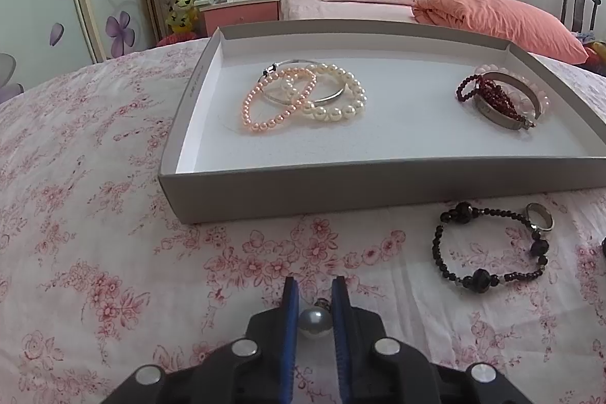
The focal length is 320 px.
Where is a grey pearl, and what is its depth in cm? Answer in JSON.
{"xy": [315, 323], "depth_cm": 11.6}
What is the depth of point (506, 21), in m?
0.867
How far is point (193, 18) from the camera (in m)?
1.582
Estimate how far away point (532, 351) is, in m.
0.108
